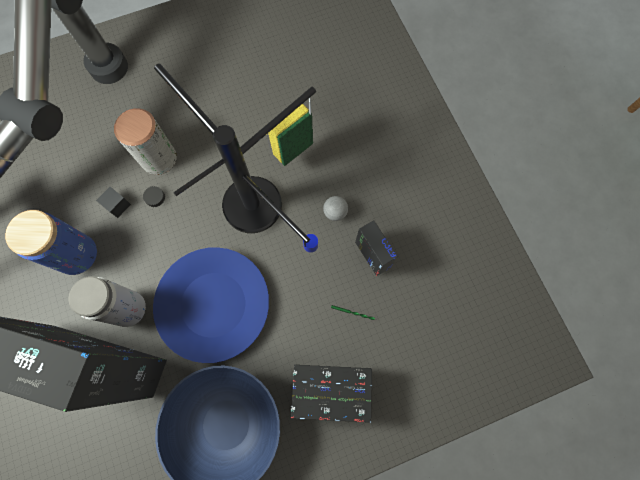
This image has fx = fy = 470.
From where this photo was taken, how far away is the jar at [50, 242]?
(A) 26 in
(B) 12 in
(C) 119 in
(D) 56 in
(A) 26 in
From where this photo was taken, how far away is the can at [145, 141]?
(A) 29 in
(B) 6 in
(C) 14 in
(A) 29 in
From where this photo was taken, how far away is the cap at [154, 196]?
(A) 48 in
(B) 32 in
(B) 32 in
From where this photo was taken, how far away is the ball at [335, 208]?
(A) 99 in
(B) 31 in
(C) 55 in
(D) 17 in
(B) 31 in
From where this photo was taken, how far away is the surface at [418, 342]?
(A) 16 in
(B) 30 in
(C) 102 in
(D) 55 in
(B) 30 in
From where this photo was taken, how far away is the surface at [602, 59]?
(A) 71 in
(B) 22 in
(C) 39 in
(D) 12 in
(A) 71 in
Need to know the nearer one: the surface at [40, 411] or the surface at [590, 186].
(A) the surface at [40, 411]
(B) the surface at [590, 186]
(A) the surface at [40, 411]
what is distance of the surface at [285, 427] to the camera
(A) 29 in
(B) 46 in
(A) 29 in
